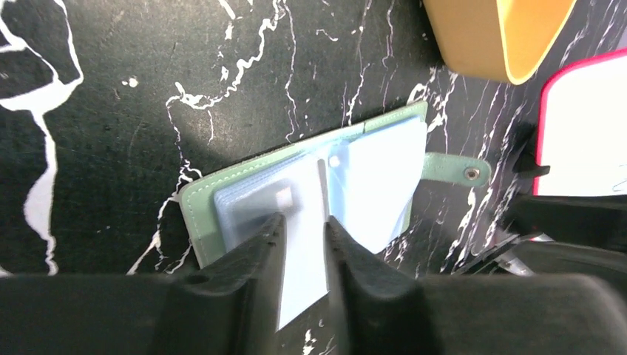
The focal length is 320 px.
Is the worktop located at (112,148) or is the card holder located at (370,178) the farther one from the camera?
The card holder.
Camera-to-surface at (103,260) range in cm? Roughly is fine.
Roughly 12 centimeters.
Need to know if the surface at (481,66) is further from the camera than the surface at (495,125).
Nope.
Pick the farther one: the surface at (434,130) or the tan tray located at (473,52).
The surface at (434,130).
Which of the surface at (570,225) or the surface at (58,83) is the shorter distance from the camera?
The surface at (58,83).
Where along the depth axis is the surface at (71,29), counting from the camera in cm? Roughly is fine.
Roughly 9 centimeters.
